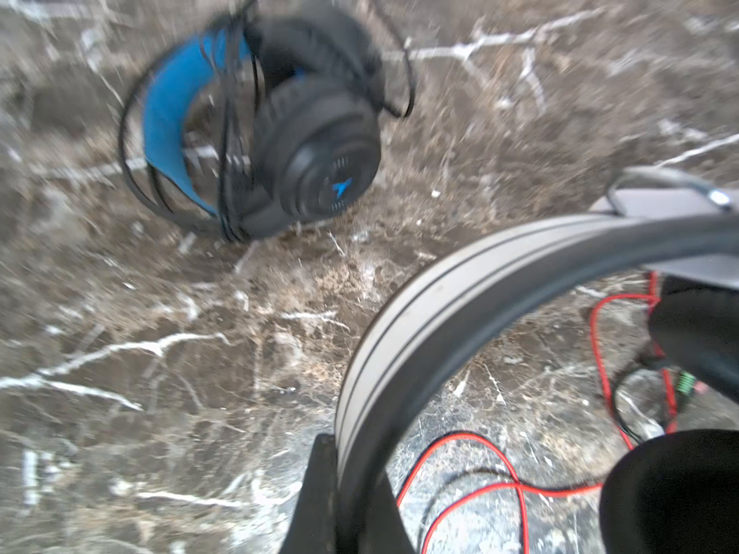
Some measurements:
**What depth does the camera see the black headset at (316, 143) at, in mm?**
Roughly 194 mm.

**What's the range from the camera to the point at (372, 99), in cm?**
About 22.9 cm from the camera.

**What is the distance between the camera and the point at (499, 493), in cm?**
Depth: 26.0 cm.

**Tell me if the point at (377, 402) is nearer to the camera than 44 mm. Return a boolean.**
False

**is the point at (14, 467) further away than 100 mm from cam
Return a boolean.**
True

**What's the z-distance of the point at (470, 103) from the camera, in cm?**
Roughly 32.0 cm.

